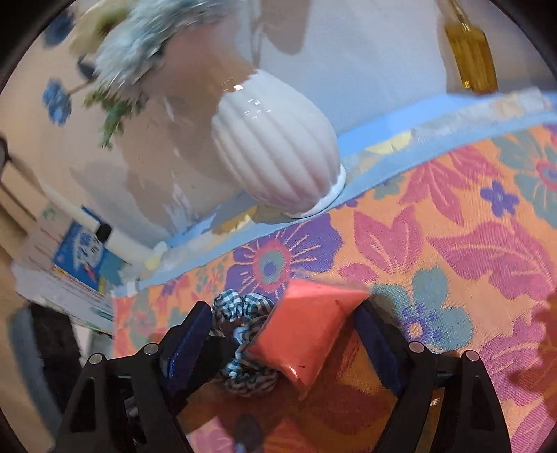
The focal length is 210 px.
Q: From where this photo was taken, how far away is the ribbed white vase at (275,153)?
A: 5.6 inches
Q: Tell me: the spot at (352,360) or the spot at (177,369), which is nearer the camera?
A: the spot at (177,369)
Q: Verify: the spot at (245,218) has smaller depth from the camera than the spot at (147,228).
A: yes
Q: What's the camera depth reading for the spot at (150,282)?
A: 13.3 inches
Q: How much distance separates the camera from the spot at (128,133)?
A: 8.2 inches
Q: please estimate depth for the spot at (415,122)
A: 7.6 inches
